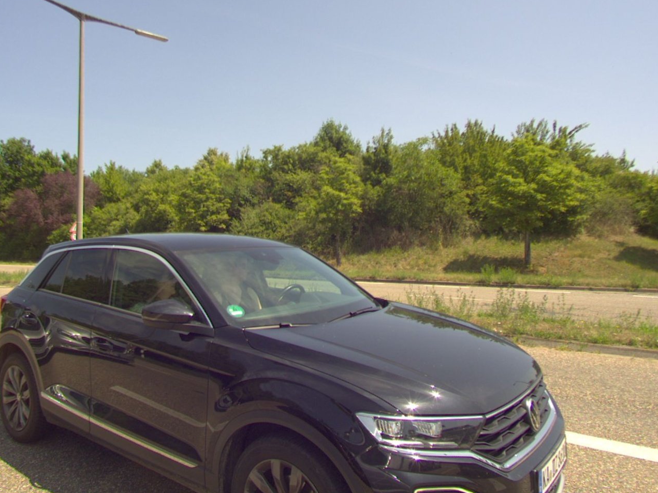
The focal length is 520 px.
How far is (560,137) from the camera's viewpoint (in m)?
37.0

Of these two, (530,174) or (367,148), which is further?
(367,148)

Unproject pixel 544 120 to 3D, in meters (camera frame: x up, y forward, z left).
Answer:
(8.81, 38.98, -15.19)

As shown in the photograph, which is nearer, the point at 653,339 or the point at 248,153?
the point at 653,339

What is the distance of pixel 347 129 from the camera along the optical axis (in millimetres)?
40674

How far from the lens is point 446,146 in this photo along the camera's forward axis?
3296 centimetres

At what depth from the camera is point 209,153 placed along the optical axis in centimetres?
5306

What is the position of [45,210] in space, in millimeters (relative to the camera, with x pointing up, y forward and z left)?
(3064, 43508, 25361)

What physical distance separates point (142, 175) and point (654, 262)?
157 ft

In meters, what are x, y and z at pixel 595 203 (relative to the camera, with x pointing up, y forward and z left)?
(2.59, 33.74, -16.01)

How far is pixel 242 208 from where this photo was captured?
35.1 m

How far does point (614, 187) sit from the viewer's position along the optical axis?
35513mm

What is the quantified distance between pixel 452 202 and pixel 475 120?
7.11m

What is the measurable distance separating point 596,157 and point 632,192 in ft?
18.2

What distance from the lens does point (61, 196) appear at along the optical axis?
45607 millimetres

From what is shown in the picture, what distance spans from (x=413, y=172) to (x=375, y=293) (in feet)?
87.3

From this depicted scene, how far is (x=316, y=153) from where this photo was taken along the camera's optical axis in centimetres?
3528

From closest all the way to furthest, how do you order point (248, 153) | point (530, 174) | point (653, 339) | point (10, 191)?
point (653, 339), point (530, 174), point (248, 153), point (10, 191)

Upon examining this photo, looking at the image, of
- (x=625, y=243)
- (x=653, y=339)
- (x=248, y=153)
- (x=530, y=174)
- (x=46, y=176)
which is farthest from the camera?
(x=46, y=176)

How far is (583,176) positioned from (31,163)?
148 ft

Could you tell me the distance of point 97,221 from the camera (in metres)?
43.3

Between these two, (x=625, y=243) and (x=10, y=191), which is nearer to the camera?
(x=625, y=243)

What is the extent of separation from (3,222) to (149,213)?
26.0 meters
